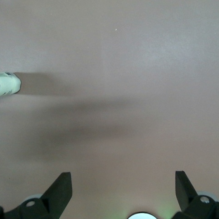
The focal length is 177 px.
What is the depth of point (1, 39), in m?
0.576
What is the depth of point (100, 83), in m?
0.598
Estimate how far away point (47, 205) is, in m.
0.113
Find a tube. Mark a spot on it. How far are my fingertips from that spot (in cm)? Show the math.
Where the fingertips would meet: at (123, 174), depth ≈ 16.4 cm
Tube: at (3, 84), depth ≈ 51.5 cm
Forward = object depth - fingertip depth = 51.5 - 16.4 = 35.1 cm
Right of the fingertips ≈ -37.9 cm
Down from the fingertips ≈ -13.7 cm
Total distance = sqrt(forward^2 + right^2 + down^2) = sqrt(35.1^2 + (-37.9)^2 + (-13.7)^2) = 53.4 cm
